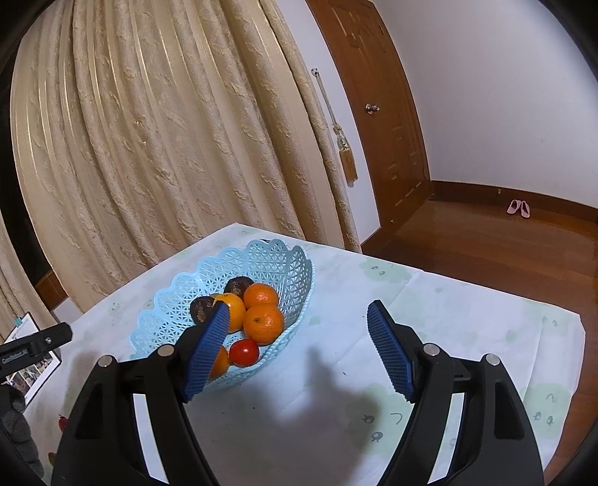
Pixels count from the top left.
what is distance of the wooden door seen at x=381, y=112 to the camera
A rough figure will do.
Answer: roughly 138 cm
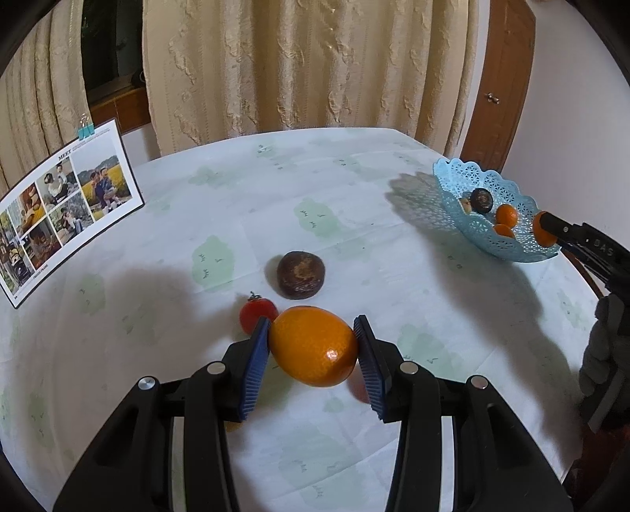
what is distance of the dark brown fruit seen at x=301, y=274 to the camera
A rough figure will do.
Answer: roughly 19 cm
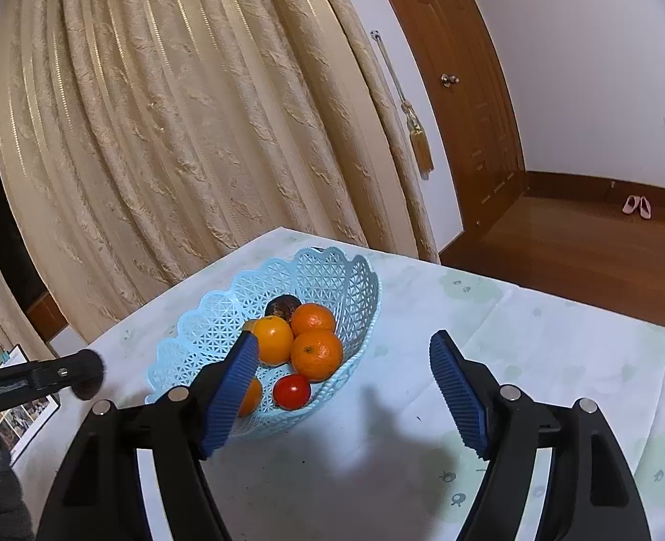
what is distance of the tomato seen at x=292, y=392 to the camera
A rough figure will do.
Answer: roughly 19 cm
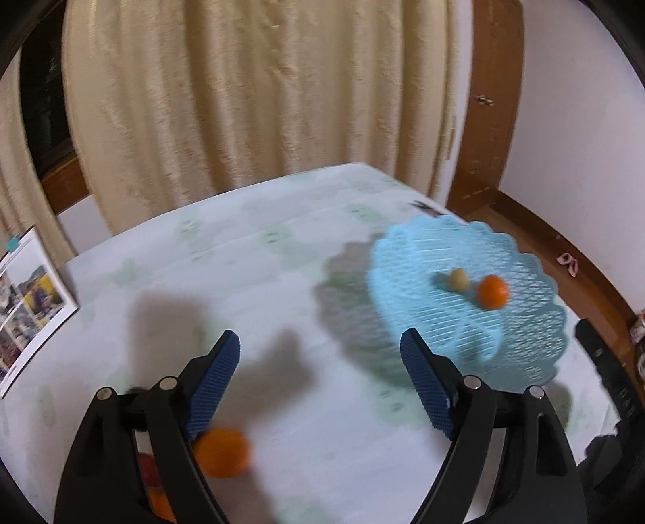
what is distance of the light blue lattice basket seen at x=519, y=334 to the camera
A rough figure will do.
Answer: roughly 19 cm
